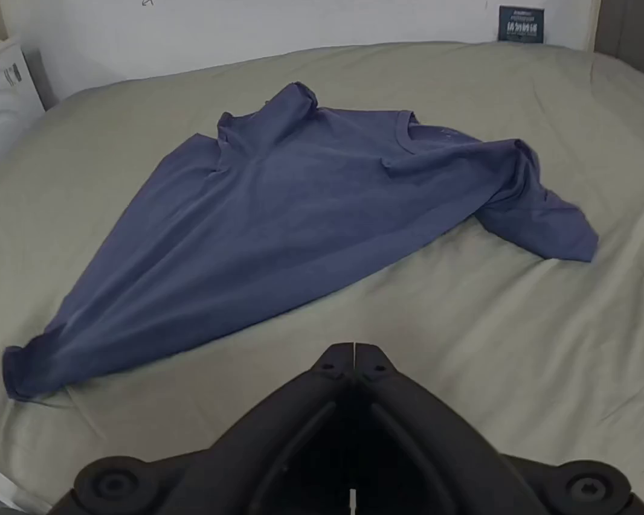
| measured depth of the point at (119, 105) | 80.9 cm. |
| the point at (119, 105) / the point at (597, 316) distance | 111.3 cm. |
| extra depth of the point at (371, 149) over the point at (357, 372) | 35.7 cm. |
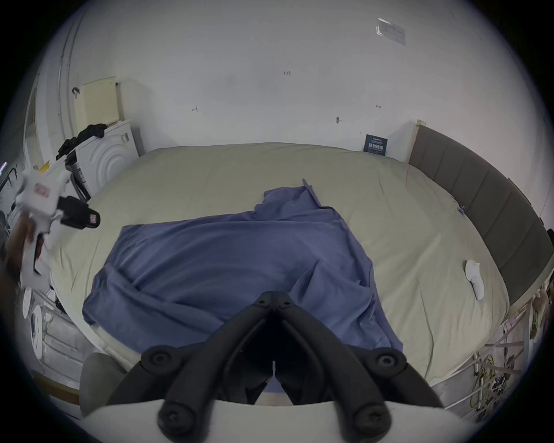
| measured depth of the point at (166, 296) | 24.6 cm. |
| the point at (261, 201) / the point at (402, 277) distance | 41.2 cm. |
| extra depth of the point at (419, 245) over the point at (281, 279) | 5.0 cm. |
